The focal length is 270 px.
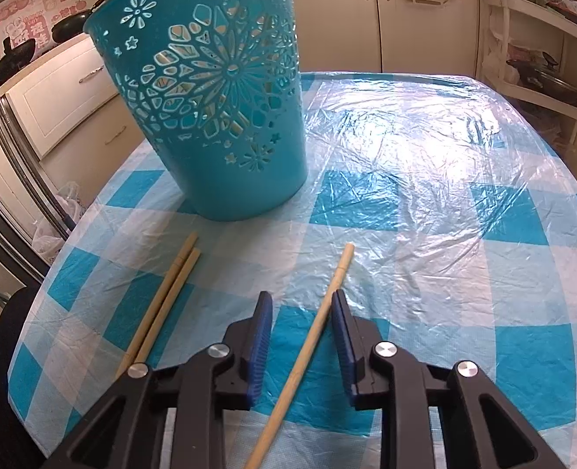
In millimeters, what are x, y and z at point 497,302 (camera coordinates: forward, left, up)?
(105, -107, -35)

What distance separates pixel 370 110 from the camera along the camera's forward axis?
0.828 feet

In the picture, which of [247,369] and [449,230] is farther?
[449,230]

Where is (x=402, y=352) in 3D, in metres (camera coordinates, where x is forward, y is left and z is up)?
(0.072, -0.035, -0.037)

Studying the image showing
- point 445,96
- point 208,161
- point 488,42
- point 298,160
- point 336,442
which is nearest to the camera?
point 336,442

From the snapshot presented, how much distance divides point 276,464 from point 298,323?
0.070 m

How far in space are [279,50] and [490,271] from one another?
0.535 ft

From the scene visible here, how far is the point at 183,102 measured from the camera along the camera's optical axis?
0.363ft

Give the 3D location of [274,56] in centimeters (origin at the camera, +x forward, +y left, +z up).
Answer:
(11.4, 0.8, 8.9)

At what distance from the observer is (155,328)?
0.134 meters

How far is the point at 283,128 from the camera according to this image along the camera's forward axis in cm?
14.8

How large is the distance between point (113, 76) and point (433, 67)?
1023 millimetres

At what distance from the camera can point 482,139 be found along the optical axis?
19.2 centimetres

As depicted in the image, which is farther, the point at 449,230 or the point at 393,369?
the point at 449,230

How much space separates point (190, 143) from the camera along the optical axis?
13.0cm

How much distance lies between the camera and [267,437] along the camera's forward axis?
9.0 cm

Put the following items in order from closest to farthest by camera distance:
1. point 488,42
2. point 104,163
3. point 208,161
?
point 208,161, point 488,42, point 104,163

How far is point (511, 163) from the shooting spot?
16.5 centimetres

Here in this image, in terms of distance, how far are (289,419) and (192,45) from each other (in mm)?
165

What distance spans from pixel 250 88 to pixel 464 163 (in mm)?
170

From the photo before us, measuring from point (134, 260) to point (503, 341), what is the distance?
238 millimetres

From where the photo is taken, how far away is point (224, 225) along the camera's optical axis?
0.183 meters
